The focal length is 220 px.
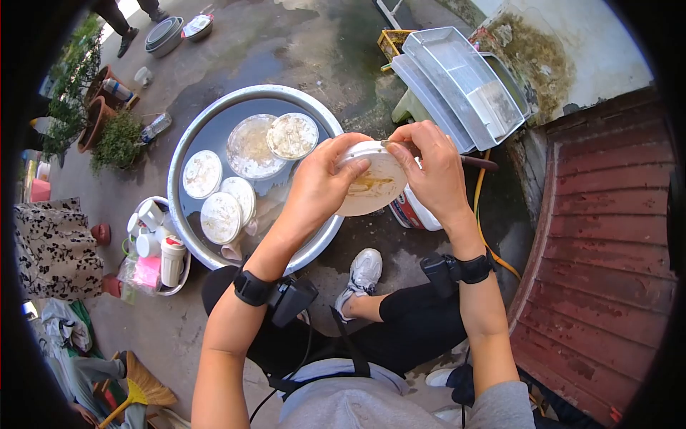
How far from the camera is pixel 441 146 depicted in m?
0.23

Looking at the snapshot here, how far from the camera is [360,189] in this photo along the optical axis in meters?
0.31

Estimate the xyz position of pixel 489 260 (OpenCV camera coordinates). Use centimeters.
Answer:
(17.9, 5.0, 23.7)

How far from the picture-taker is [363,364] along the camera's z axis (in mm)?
389

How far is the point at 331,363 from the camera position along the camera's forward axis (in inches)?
15.21

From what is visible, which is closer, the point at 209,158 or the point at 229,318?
the point at 229,318

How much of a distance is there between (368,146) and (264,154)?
1.372 feet

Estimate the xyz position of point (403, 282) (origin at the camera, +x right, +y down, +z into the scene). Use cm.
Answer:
(19.1, 21.5, 73.5)

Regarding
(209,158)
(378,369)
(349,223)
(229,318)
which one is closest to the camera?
(229,318)

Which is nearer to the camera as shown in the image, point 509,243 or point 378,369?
point 378,369

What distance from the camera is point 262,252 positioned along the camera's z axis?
212mm

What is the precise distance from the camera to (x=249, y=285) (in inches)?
8.33

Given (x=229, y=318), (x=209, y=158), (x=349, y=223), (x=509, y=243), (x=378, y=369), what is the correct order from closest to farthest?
1. (x=229, y=318)
2. (x=378, y=369)
3. (x=209, y=158)
4. (x=349, y=223)
5. (x=509, y=243)

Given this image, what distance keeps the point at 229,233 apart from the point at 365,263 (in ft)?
1.35

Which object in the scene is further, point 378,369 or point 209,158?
point 209,158

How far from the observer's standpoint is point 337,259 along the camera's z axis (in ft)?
2.33

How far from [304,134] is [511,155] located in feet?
2.90

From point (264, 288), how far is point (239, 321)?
0.182ft

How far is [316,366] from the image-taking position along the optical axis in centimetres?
38.0

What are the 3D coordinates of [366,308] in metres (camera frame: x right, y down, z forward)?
(0.044, 0.218, 0.518)

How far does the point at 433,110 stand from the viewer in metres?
0.42

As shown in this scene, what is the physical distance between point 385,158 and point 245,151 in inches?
17.81

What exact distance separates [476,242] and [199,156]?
2.305ft
